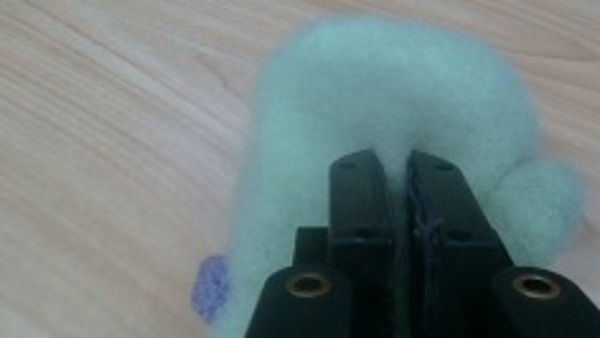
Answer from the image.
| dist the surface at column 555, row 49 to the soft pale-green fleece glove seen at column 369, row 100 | 4 in |
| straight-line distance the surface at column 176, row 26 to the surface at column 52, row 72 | 2 in |
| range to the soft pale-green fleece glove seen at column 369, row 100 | 4 in |
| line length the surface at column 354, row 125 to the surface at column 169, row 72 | 4 in |
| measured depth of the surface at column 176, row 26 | 8 in |
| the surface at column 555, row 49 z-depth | 7 in |
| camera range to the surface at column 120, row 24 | 8 in |
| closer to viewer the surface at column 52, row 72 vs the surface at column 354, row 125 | the surface at column 354, row 125 |
